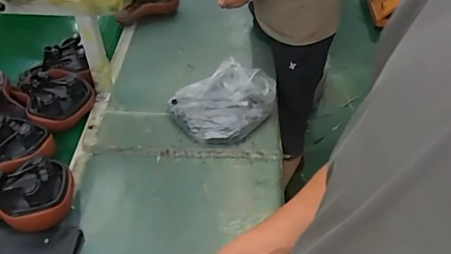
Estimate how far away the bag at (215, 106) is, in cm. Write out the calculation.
Endpoints: (184, 132), (271, 77)
Real size ≈ 28.3 cm
Size in pixels = √((271 − 184)² + (132 − 77)²) = 103 px
Focal length ≈ 400 px
Depth = focal length × real size ÷ size in pixels = 400 × 28.3 ÷ 103 = 109.9 cm
